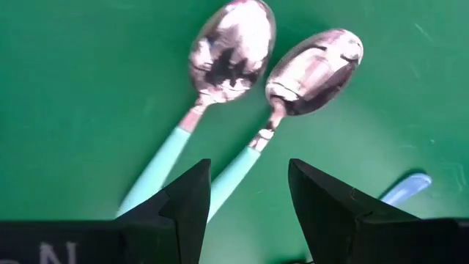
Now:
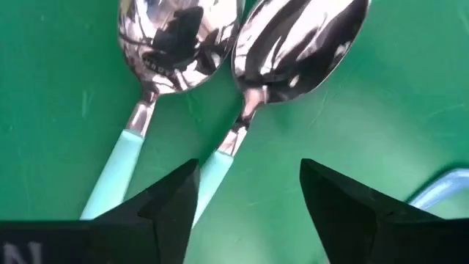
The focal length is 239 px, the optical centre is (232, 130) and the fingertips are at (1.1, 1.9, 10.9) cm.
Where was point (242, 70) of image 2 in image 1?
[273, 91]
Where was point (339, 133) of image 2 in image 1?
[336, 140]
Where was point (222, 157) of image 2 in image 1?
[252, 151]
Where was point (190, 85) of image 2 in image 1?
[232, 98]
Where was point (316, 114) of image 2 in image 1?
[321, 125]
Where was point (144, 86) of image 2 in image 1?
[199, 95]
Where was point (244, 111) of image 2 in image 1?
[271, 119]
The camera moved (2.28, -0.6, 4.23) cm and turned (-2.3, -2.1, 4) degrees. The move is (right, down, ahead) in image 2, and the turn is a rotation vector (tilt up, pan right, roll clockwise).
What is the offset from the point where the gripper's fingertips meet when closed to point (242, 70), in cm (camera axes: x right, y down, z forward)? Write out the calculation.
In image 1: (273, 91)
Lens distortion: small
Without the rotation = (273, 91) rotated by (2.3, 2.1, -4) degrees = (279, 78)
Parallax in x = 279 − 242 = 37 px
Pixels from centre = 279 − 232 = 47 px
Depth = (focal length × move right − pixels from centre × move ahead) / parallax = (239 × 2.28 − 47 × 4.23) / 37 = (544.92 − 198.81) / 37 = 346.11 / 37 = 9.4 cm
Right of the camera = (x − centre x) × depth / focal length = (242 − 232) × 9.4 / 239 = 0.4 cm
Down from the camera = (y − centre y) × depth / focal length = (70 − 130) × 9.4 / 239 = -2.4 cm
From the fingertips = (right, down, depth) − fingertips = (0.4, -2.4, 9.4) − (1.1, 1.9, 10.9) = (-0.7, -4.3, -1.5) cm
Between the fingers? no
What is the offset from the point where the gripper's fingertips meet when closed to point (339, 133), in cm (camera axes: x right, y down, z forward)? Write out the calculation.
In image 1: (336, 140)
Lens distortion: small
Without the rotation = (336, 140) rotated by (2.3, 2.1, -4) degrees = (347, 123)
Parallax in y = 123 − 133 = -10 px
Pixels from centre = 123 − 130 = -7 px
Depth = (focal length × move down − pixels from centre × move ahead) / parallax = (239 × (-0.6) − (-7) × 4.23) / (-10) = (-143.4 − (-29.61)) / (-10) = -113.79 / (-10) = 11.4 cm
Right of the camera = (x − centre x) × depth / focal length = (339 − 232) × 11.4 / 239 = 5.1 cm
Down from the camera = (y − centre y) × depth / focal length = (133 − 130) × 11.4 / 239 = 0.1 cm
From the fingertips = (right, down, depth) − fingertips = (5.1, 0.1, 11.4) − (1.1, 1.9, 10.9) = (4.0, -1.8, 0.5) cm
Between the fingers? maybe
